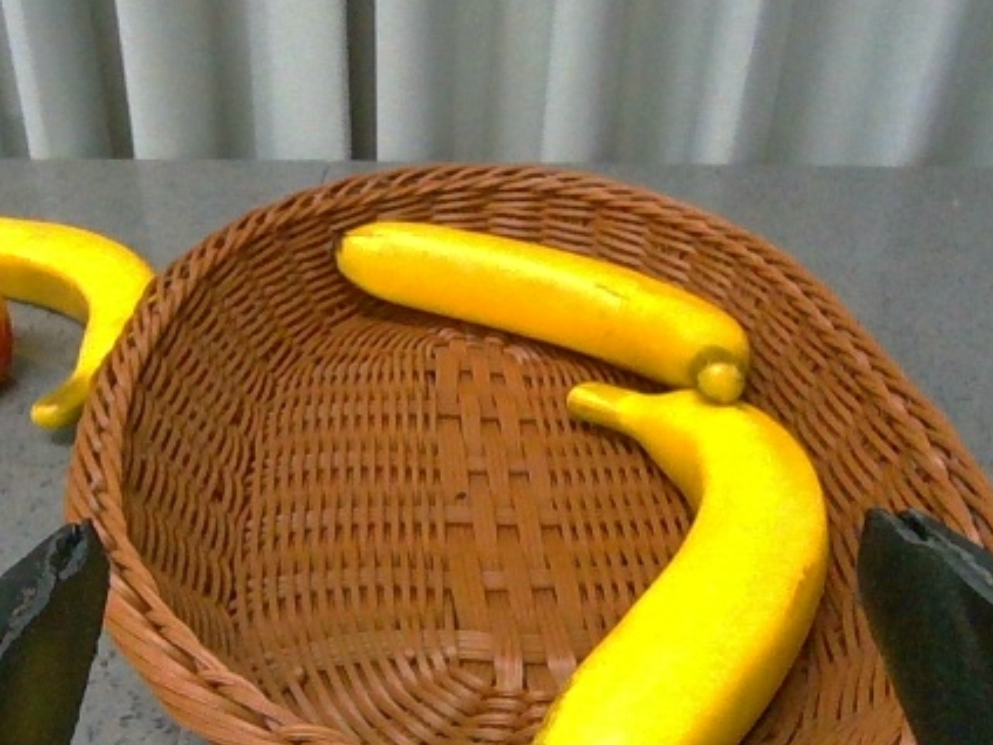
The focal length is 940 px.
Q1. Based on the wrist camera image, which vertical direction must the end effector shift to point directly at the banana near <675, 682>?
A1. Down

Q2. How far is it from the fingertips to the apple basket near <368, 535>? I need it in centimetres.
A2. Around 21.8 centimetres

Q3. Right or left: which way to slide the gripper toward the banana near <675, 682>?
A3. Right

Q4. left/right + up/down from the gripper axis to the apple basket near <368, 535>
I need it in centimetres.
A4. Left by 1.2 centimetres, down by 14.7 centimetres

